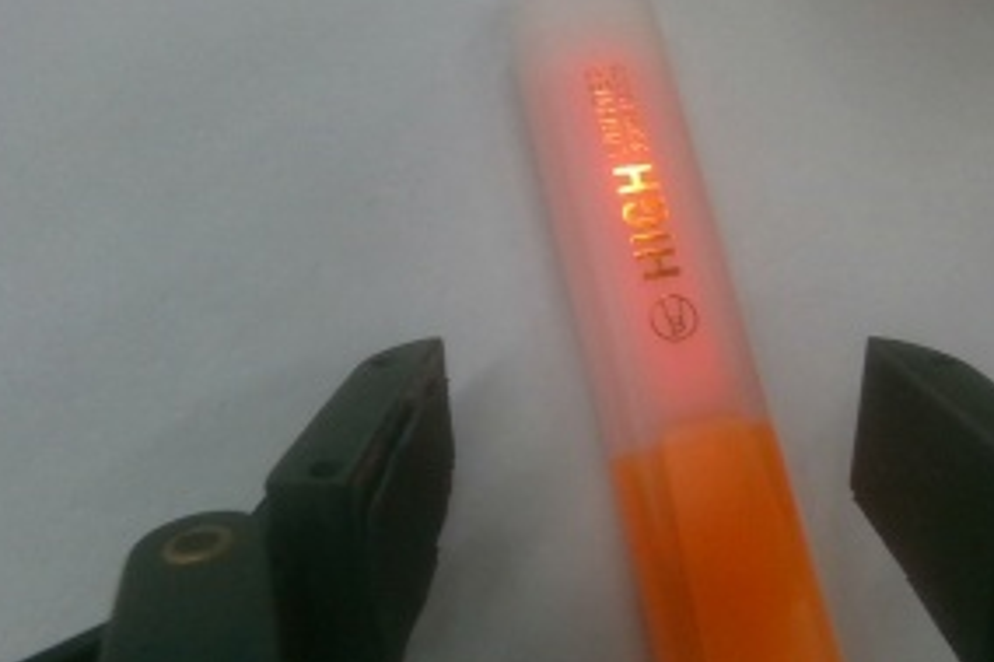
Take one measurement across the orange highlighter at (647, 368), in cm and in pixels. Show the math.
Actual span ≈ 2.3 cm
Endpoints: (593, 385), (745, 340)
Apparent span = √((745 − 593)² + (385 − 340)²) = 159 px
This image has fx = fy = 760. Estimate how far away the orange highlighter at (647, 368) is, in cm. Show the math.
Depth = focal length × actual span ÷ apparent span = 760 × 2.3 ÷ 159 = 11.0 cm
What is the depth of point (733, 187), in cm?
13.3
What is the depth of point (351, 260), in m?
0.12
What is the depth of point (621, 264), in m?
0.11
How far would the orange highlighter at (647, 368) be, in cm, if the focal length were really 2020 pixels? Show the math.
Depth = focal length × actual span ÷ apparent span = 2020 × 2.3 ÷ 159 = 29.2 cm
